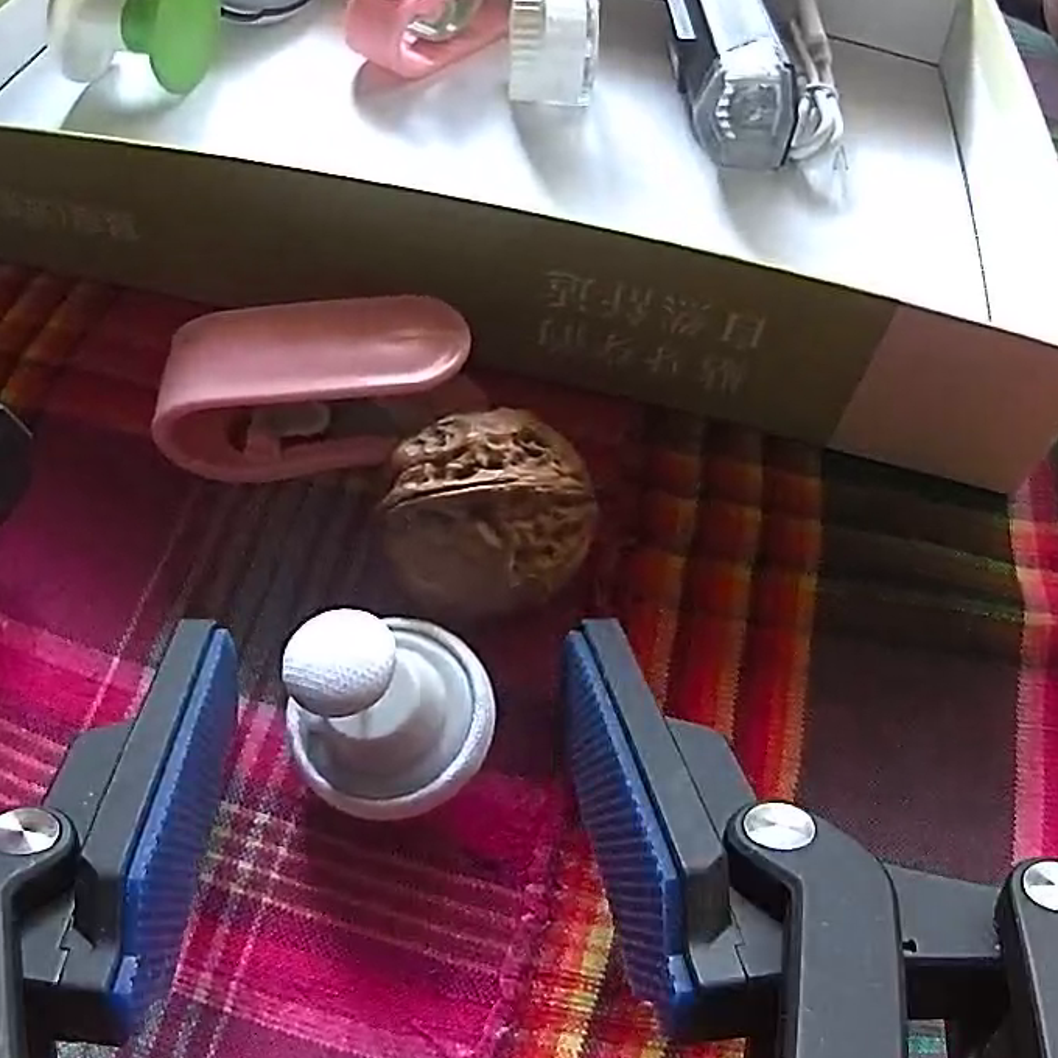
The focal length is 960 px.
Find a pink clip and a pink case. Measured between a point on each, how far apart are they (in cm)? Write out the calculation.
Pink clip: pixel (436, 0), depth ≈ 20.6 cm
Pink case: pixel (311, 374), depth ≈ 13.2 cm
Difference across the image ≈ 9.1 cm
Depth difference = 20.6 - 13.2 = 7.4 cm
Straight-line distance = sqrt(difference across the image^2 + depth difference^2) = sqrt(9.1^2 + 7.4^2) = 11.7 cm
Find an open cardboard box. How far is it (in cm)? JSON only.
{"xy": [708, 327], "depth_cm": 13.5}
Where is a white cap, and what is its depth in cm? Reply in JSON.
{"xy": [553, 39], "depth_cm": 18.8}
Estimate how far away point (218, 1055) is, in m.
0.10
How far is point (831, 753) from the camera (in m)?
0.12
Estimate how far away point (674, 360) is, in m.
0.14
